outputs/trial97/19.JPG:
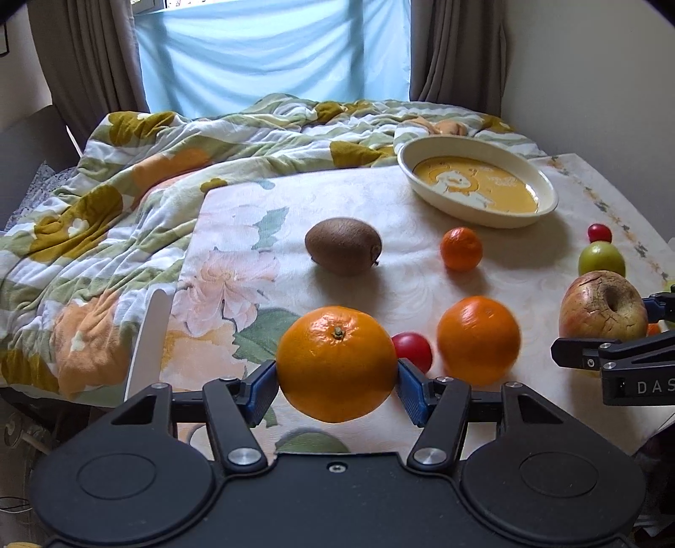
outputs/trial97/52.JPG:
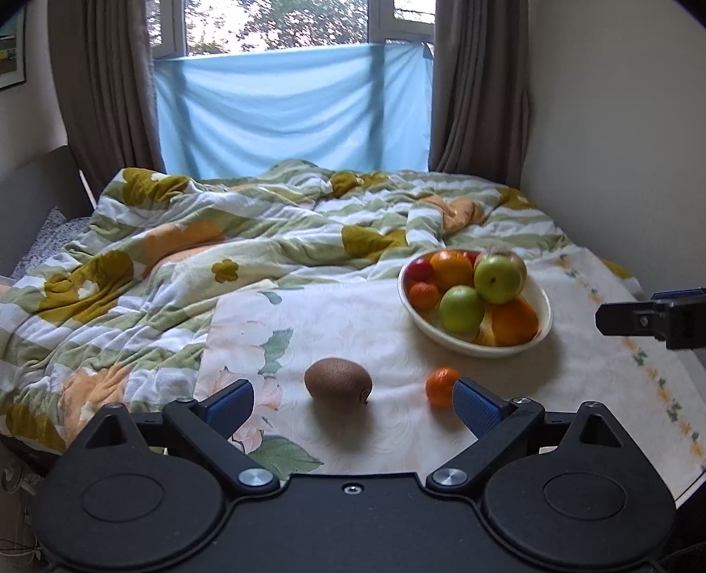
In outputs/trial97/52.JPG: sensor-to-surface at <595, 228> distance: 93 cm
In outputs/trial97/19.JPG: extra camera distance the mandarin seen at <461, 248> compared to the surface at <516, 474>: 19 cm
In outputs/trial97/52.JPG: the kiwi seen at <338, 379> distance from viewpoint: 28 cm
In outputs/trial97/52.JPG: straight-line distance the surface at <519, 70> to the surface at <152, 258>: 159 cm
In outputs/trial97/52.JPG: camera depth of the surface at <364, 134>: 141 cm
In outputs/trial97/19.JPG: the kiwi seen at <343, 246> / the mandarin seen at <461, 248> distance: 10 cm
